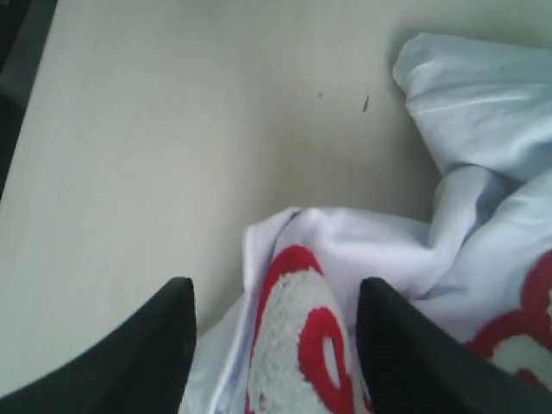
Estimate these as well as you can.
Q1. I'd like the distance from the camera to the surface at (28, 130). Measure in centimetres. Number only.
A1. 25.4

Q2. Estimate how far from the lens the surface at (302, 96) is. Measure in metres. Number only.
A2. 0.285

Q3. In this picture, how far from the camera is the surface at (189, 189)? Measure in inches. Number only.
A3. 9.9

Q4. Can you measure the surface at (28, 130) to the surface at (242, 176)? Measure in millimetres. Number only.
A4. 130

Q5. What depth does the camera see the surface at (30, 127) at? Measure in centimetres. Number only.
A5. 25.5

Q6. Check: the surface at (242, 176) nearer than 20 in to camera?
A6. Yes

